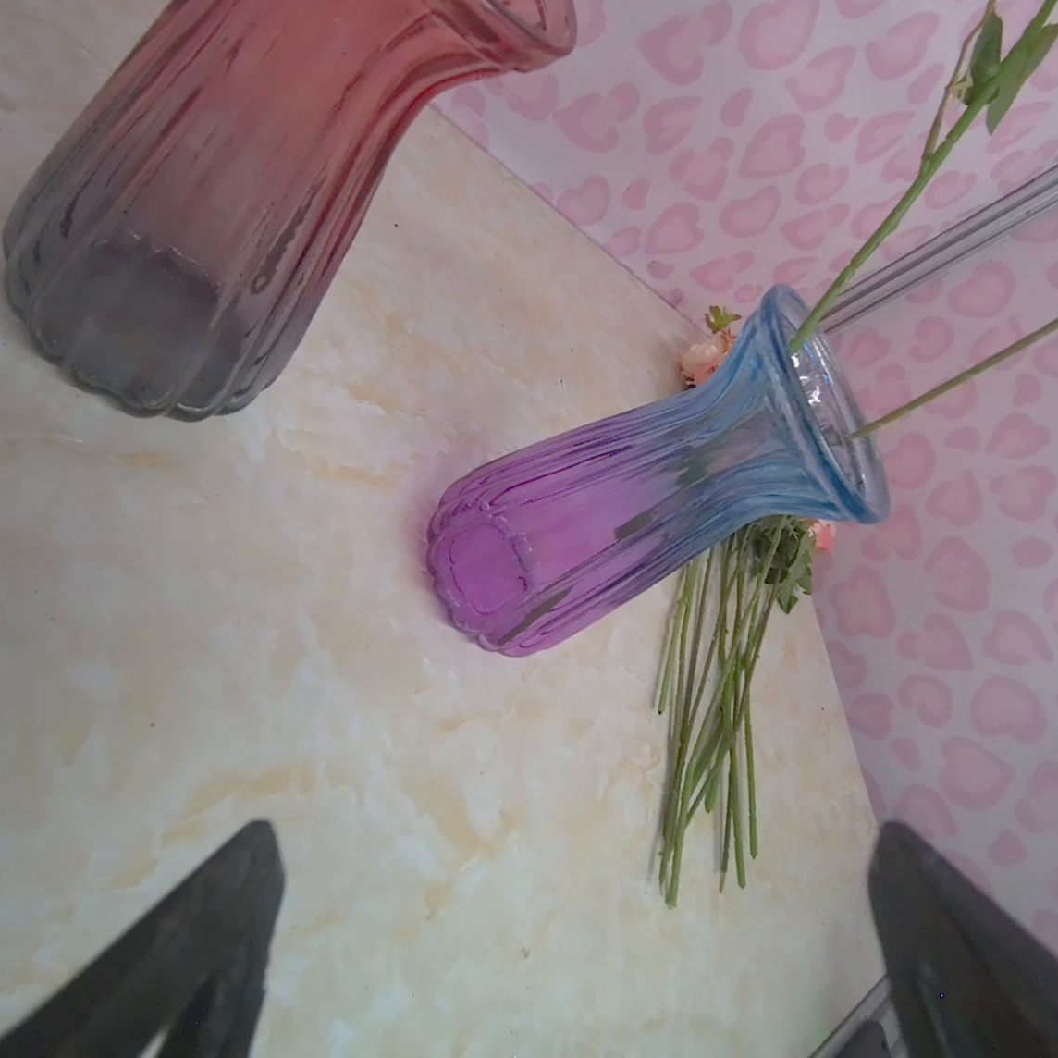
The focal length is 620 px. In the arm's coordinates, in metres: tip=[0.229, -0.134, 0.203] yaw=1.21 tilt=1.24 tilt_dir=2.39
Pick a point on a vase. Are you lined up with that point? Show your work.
Vase: at (182, 223)
Spot straight below the gripper: (114, 918)
Error right in the image ≈ -0.073 m (measured parallel to the ground, though from here the point appears right of the landing spot)
Error up in the image ≈ 0.172 m
Image right, in the arm's axes = (cos(yaw), sin(yaw)) = (cos(1.21), sin(1.21)) = (0.353, 0.936)
Image up, in the arm's axes = (-sin(yaw), cos(yaw)) = (-0.936, 0.353)
Move = error right × image right + error up × image up = -0.073 × (0.353, 0.936) + 0.172 × (-0.936, 0.353) = (-0.187, -0.008) m
Goal = tip + move = (0.229, -0.134) + (-0.187, -0.008) = (0.042, -0.142) m
Length of the move = √((-0.187)² + (-0.008)²) = 0.187 m
Lined up (within 0.02 m)? 0.187 ≥ 0.02, so no
